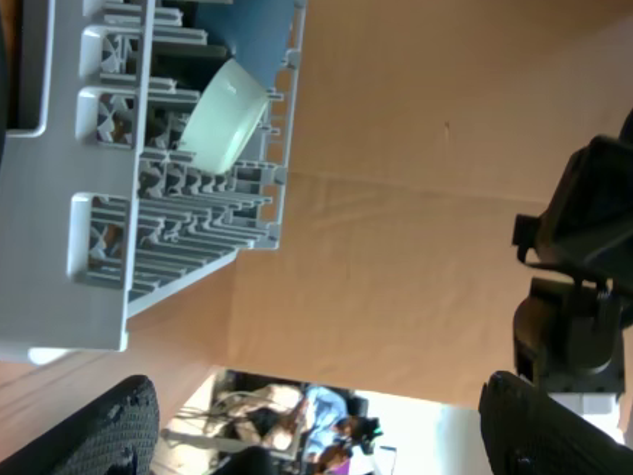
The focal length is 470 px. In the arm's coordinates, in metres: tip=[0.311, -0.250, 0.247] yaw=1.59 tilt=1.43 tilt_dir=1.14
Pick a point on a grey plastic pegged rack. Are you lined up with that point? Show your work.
Grey plastic pegged rack: at (119, 223)
Going straight down, the gripper lands: left of the picture
Gap right in the picture ≈ 0.152 m
Gap up in the picture ≈ -0.162 m
Picture right, in the arm's axes = (cos(yaw), sin(yaw)) = (cos(1.59), sin(1.59)) = (-0.019, 1.000)
Picture up, in the arm's axes = (-sin(yaw), cos(yaw)) = (-1.000, -0.019)
Move = gap right × picture right + gap up × picture up = 0.152 × (-0.019, 1.000) + (-0.162) × (-1.000, -0.019) = (0.159, 0.155) m
New position = tip + move = (0.311, -0.250) + (0.159, 0.155) = (0.470, -0.095) m
Length of the move = √(0.159² + 0.155²) = 0.222 m
Lined up (within 0.02 m)? 0.222 ≥ 0.02, so no
